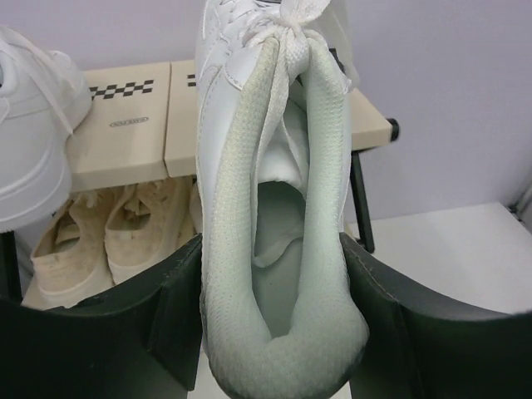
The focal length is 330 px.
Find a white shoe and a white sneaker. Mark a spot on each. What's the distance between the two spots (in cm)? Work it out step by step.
White shoe: pixel (263, 348), depth ~ 9.5 cm
White sneaker: pixel (45, 95), depth ~ 26.0 cm
Offset across the image ~ 22.2 cm
Depth offset = 26.0 - 9.5 = 16.5 cm
Straight-line distance = sqrt(offset across the image**2 + depth offset**2) = sqrt(22.2**2 + 16.5**2) = 27.7 cm
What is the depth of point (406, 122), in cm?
63.6
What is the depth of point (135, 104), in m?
0.39
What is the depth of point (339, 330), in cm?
9.4
